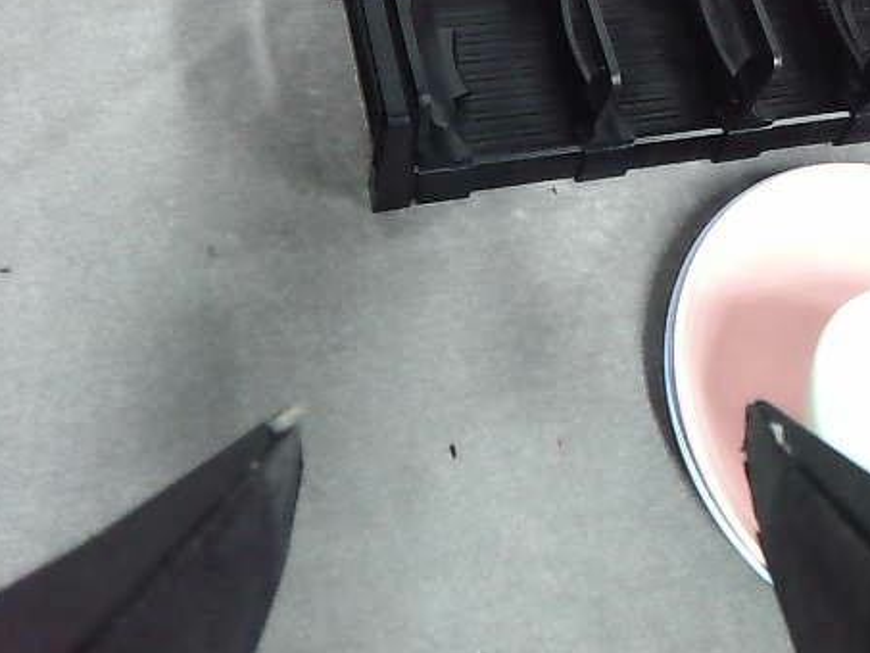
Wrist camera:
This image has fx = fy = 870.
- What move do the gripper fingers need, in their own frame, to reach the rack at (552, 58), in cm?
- Right: 1.1 cm, then up: 0.1 cm, then forward: 30.5 cm.
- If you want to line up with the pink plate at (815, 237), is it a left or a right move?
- Right.
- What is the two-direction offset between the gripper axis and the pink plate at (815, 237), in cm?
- Right: 13.4 cm, then down: 7.8 cm.
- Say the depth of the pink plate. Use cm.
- 40.8 cm.
